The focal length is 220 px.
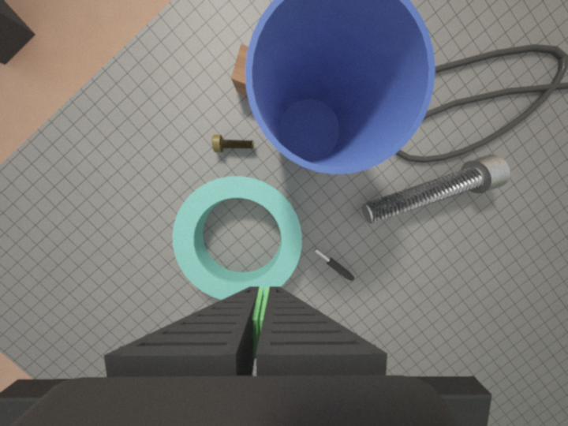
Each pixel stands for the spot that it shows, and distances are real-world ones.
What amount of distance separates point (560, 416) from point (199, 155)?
490mm

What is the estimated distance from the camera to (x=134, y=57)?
0.192m

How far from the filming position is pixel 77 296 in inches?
8.57

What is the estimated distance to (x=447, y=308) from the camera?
9.10 inches

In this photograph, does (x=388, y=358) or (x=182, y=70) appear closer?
(x=182, y=70)

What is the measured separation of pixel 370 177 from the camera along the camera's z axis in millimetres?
211

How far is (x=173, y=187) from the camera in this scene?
0.207 m

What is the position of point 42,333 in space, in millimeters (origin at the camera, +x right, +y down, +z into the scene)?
(-242, 121, 221)

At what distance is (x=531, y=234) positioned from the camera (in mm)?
223

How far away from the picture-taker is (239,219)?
21.3 cm

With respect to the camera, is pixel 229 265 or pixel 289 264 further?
pixel 229 265

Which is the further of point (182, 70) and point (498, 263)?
point (498, 263)

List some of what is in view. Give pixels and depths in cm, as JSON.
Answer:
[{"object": "cup", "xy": [339, 80], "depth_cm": 16.1}, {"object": "plug", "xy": [336, 266], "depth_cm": 21.3}, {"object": "bolt", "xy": [229, 143], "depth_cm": 19.2}]

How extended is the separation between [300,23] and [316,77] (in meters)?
0.055

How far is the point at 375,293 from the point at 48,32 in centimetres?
125.9

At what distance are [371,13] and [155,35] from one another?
183mm

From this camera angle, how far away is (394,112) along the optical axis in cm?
12.4

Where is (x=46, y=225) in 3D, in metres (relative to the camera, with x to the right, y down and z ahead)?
(-0.223, 0.012, 0.208)
